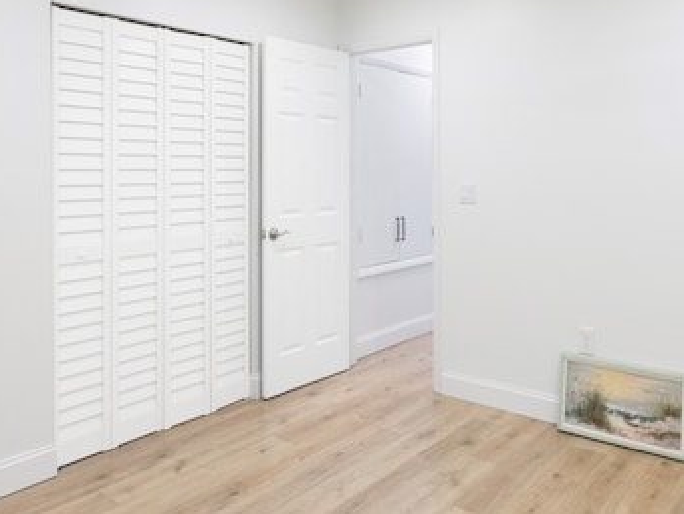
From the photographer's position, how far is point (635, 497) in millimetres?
2737

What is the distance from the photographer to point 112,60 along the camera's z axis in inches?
124

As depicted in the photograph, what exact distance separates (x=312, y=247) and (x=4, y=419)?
6.20ft

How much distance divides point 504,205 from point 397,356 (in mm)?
1691

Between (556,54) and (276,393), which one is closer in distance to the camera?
(556,54)

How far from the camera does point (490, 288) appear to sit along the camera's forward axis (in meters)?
3.71

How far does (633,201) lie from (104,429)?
290 cm

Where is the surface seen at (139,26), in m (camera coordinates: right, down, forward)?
(-1.05, -1.21, 3.25)

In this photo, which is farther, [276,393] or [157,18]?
[276,393]

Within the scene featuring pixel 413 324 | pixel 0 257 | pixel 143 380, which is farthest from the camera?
pixel 413 324

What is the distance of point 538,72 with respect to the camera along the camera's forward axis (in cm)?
334

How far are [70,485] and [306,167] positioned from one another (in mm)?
2097

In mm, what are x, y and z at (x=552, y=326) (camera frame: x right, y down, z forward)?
(1180, 375, 3471)

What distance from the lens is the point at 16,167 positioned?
9.50 ft

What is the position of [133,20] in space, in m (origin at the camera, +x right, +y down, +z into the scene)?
(-1.07, -1.24, 3.22)

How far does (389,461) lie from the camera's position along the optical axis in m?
3.16

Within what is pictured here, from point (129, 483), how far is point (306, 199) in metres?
1.85

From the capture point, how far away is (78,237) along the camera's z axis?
3169 mm

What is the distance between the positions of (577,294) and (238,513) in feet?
6.44

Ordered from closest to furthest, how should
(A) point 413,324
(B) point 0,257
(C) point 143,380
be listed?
(B) point 0,257, (C) point 143,380, (A) point 413,324

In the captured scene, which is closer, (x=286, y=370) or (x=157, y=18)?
(x=157, y=18)

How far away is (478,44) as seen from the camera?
11.7 ft

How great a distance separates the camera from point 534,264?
350cm
